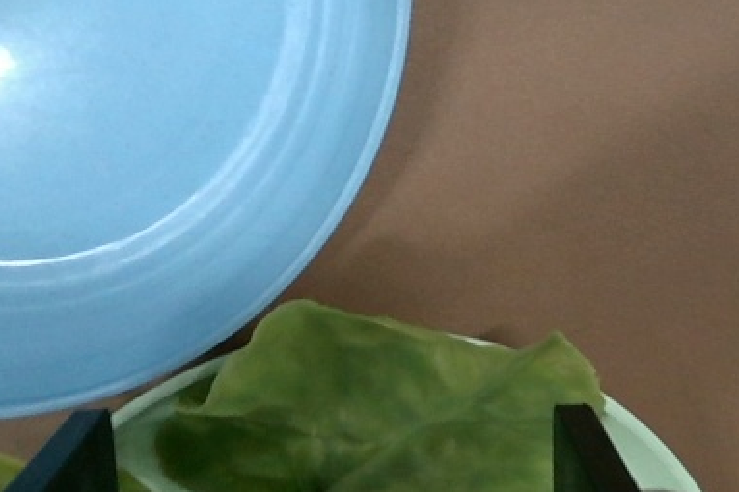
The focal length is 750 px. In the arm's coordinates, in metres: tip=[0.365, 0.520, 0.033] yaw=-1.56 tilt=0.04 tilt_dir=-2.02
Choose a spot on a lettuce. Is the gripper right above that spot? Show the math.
Lettuce: pixel (359, 452)
Where the gripper would land: (335, 403)
Offset right in the picture ~ 0.006 m
Offset up in the picture ~ -0.017 m
Picture right, in the arm's axes = (cos(yaw), sin(yaw)) = (cos(-1.56), sin(-1.56)) = (0.011, -1.000)
Picture up, in the arm's axes = (-sin(yaw), cos(yaw)) = (1.000, 0.011)
Move = offset right * picture right + offset up * picture up = 0.006 * (0.011, -1.000) + (-0.017) * (1.000, 0.011) = (-0.017, -0.006) m
Target = tip + move = (0.365, 0.520) + (-0.017, -0.006) = (0.348, 0.514) m
Length of the move = sqrt((-0.017)**2 + (-0.006)**2) = 0.018 m
Lined up (within 0.02 m)? 0.018 < 0.02, so yes
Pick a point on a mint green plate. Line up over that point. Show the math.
Mint green plate: pixel (647, 456)
Where the gripper would land: (335, 403)
Offset right in the picture ~ 0.076 m
Offset up in the picture ~ -0.019 m
Picture right, in the arm's axes = (cos(yaw), sin(yaw)) = (cos(-1.56), sin(-1.56)) = (0.011, -1.000)
Picture up, in the arm's axes = (-sin(yaw), cos(yaw)) = (1.000, 0.011)
Move = offset right * picture right + offset up * picture up = 0.076 * (0.011, -1.000) + (-0.019) * (1.000, 0.011) = (-0.018, -0.076) m
Target = tip + move = (0.365, 0.520) + (-0.018, -0.076) = (0.347, 0.444) m
Length of the move = sqrt((-0.018)**2 + (-0.076)**2) = 0.078 m
Lined up to begin with (within 0.02 m)? 0.078 >= 0.02, so no
